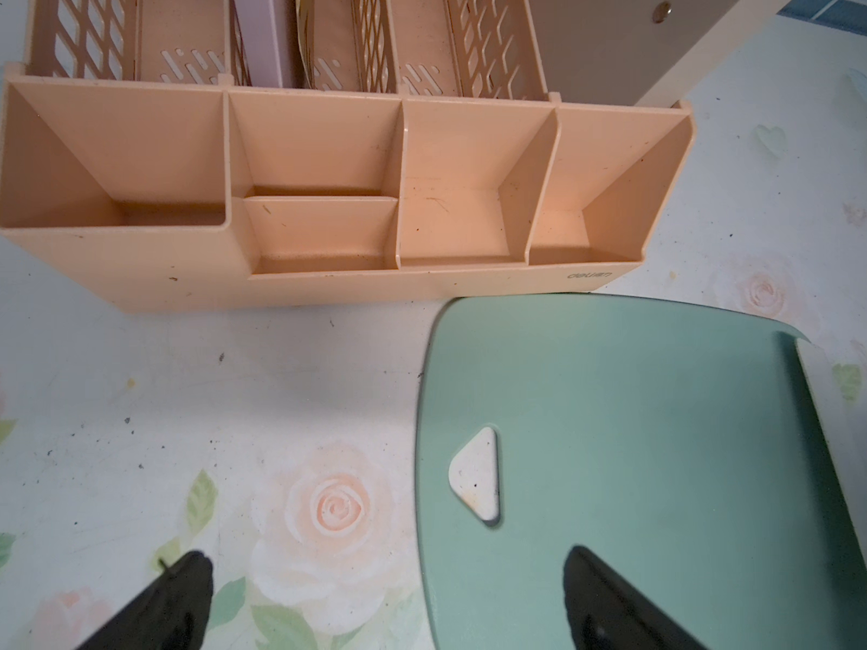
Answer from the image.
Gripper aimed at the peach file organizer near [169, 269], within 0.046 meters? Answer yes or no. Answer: no
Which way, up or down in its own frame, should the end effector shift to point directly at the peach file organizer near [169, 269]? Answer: up
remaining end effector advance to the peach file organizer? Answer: 0.106 meters
